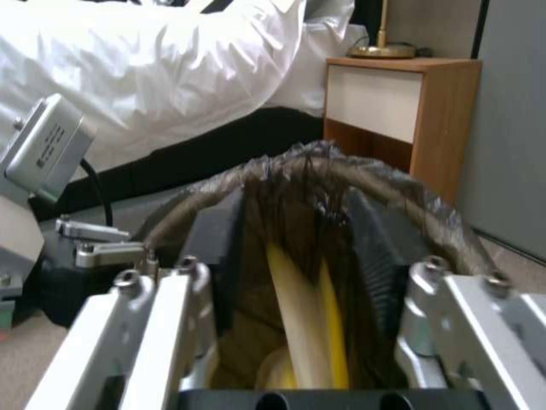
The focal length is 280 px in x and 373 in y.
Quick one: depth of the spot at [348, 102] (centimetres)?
93.6 centimetres.
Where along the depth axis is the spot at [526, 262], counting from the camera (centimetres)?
83.6 centimetres.
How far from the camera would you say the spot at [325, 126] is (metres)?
1.029 metres.
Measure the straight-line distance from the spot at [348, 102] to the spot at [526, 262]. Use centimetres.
65.9 centimetres.
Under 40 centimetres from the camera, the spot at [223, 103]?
Nope.
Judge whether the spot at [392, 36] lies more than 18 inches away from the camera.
Yep.
